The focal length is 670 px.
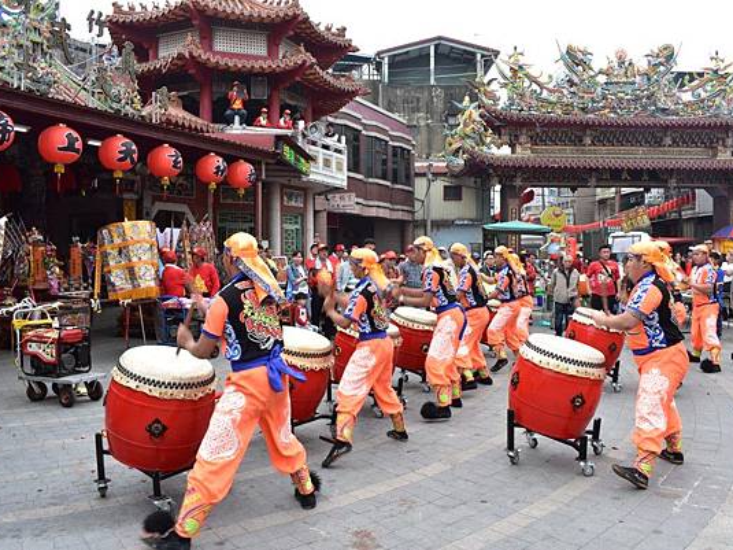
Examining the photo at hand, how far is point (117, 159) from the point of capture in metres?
10.0

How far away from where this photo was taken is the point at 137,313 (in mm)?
11340

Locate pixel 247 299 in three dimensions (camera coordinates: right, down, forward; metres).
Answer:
(-0.70, 0.14, 3.93)

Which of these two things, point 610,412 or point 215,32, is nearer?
point 610,412

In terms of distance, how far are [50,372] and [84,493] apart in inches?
107

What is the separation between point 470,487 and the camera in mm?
4762

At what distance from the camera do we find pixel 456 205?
30261 mm

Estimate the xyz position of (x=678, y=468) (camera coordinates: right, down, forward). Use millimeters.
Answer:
(2408, 1489, 5167)

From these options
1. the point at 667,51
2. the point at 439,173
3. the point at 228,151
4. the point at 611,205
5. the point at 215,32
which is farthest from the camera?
the point at 611,205

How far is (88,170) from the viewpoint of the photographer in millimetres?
13349

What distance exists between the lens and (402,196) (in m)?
29.4

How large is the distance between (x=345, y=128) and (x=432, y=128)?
8756mm

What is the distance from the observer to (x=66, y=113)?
9.28 metres

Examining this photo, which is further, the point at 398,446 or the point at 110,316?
the point at 110,316

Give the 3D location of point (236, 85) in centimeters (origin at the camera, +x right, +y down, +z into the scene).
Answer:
(-341, -496, 1764)

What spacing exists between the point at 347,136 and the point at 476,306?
18523 millimetres

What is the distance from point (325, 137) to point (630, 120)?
1134cm

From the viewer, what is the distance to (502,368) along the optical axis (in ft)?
31.3

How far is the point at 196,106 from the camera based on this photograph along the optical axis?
757 inches

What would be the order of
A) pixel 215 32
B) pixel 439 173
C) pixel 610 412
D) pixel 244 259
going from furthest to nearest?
pixel 439 173, pixel 215 32, pixel 610 412, pixel 244 259

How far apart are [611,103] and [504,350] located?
1583 cm

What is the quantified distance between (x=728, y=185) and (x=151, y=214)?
1963cm

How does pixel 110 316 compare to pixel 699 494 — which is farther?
pixel 110 316
